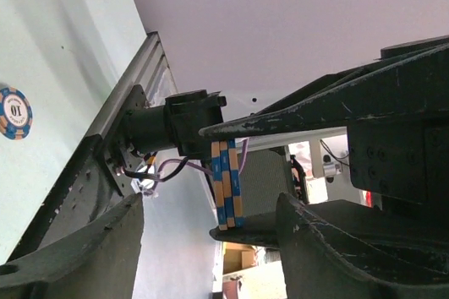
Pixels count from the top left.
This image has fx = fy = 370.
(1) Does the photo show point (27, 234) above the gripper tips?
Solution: no
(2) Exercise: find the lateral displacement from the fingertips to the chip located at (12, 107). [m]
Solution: left by 0.166 meters
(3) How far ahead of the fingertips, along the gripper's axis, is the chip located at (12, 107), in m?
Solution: 0.143 meters
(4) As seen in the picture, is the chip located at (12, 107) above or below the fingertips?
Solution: above
